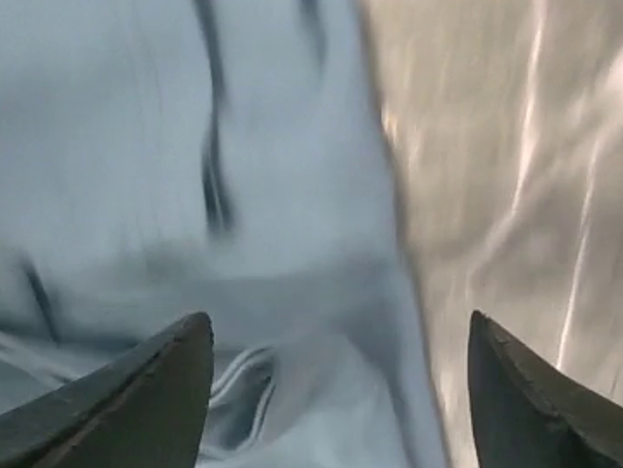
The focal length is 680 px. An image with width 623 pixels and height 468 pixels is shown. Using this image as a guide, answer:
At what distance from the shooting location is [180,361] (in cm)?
12.5

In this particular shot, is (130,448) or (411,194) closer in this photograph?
(130,448)

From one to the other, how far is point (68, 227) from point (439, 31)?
145 millimetres

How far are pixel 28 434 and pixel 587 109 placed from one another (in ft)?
0.547

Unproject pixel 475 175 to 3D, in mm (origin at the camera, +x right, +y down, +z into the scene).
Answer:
(50, -18, 203)

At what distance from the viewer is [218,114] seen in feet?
0.735

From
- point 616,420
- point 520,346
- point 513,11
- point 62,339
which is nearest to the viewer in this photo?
point 616,420

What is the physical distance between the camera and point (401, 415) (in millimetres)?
221

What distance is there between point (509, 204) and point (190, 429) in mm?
117

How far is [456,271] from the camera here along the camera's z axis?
20.9 cm

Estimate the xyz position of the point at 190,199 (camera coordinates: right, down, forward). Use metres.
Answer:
(-0.040, -0.011, 0.231)

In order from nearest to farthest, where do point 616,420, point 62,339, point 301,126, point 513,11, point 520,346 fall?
1. point 616,420
2. point 520,346
3. point 513,11
4. point 301,126
5. point 62,339

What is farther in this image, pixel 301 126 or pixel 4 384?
pixel 4 384

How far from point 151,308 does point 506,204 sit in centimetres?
12.7

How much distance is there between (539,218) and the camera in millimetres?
199

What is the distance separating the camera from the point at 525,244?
201 mm

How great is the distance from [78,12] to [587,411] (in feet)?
0.684

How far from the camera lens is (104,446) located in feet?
0.298

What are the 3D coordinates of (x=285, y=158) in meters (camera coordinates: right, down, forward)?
(-0.008, -0.024, 0.219)

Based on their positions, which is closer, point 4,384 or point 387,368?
point 387,368

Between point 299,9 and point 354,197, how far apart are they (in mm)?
60

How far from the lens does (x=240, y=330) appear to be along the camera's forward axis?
0.766ft

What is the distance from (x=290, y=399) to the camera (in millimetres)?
232
